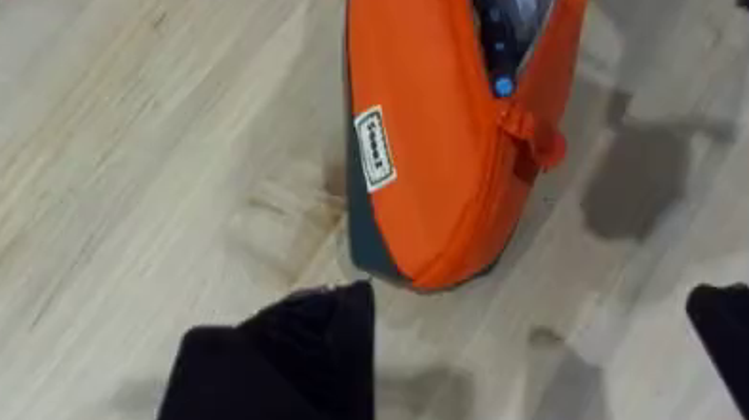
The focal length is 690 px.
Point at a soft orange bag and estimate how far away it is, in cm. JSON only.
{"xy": [462, 80], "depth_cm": 29.5}
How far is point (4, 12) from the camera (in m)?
0.376
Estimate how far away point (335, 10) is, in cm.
39.5
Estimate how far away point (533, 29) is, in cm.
34.9
